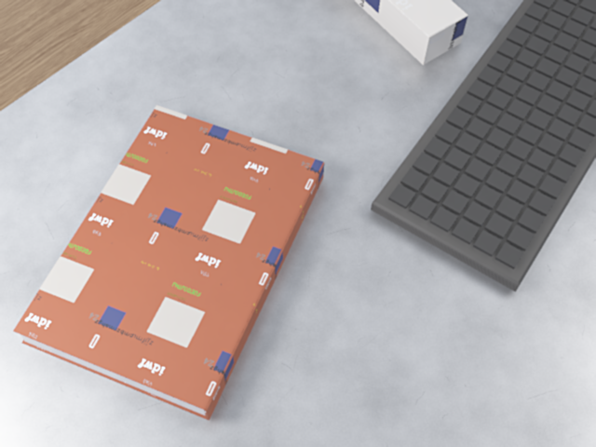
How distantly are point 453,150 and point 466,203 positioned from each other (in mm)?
52

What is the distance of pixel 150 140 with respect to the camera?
0.65m

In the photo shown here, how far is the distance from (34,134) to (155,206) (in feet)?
0.47

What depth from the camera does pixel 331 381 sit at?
574mm

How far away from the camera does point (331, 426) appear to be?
557 mm

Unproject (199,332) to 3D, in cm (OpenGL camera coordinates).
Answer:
(-7.0, -7.8, -56.7)

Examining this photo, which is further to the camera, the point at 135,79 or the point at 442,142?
the point at 135,79

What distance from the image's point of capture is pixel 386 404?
0.56 metres

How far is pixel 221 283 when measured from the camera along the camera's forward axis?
0.59 meters

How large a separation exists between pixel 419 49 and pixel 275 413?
0.35 metres

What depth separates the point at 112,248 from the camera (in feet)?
1.97

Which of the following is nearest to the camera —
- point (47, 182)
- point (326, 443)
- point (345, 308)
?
point (326, 443)

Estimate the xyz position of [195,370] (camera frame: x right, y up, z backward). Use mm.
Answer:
(-71, -101, -552)

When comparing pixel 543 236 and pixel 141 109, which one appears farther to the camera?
pixel 141 109

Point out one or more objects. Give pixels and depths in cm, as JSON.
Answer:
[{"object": "keyboard", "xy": [506, 144], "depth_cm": 66.2}]

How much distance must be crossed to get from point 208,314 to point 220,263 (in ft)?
0.14

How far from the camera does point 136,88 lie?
71.0cm

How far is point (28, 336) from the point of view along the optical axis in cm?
56.3
